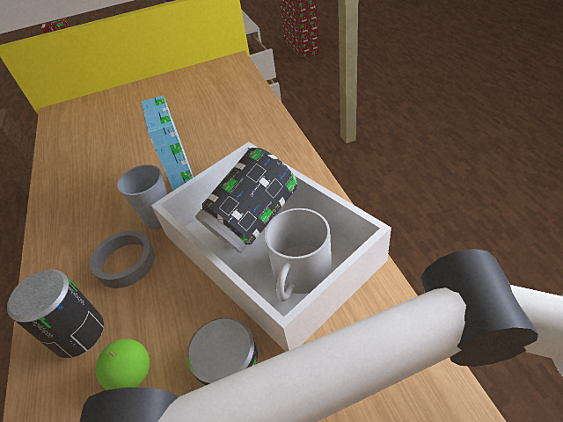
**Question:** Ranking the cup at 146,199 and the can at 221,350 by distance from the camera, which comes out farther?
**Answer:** Looking at the cup at 146,199 and the can at 221,350, the one further back is the cup.

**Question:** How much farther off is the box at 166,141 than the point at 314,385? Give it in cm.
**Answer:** The difference in camera distance, the box at 166,141 minus the point at 314,385, is 37.1 cm.

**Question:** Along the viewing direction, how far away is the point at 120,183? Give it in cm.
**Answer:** The point at 120,183 appears at a camera distance of 65.3 cm.

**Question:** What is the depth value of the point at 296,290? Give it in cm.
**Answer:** The image puts the point at 296,290 at a depth of 57.5 cm.

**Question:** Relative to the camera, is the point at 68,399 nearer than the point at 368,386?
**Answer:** No

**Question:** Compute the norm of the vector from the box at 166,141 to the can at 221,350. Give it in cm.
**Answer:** The distance from the box at 166,141 to the can at 221,350 is 31.1 cm.

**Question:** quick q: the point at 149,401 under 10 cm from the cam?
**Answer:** No

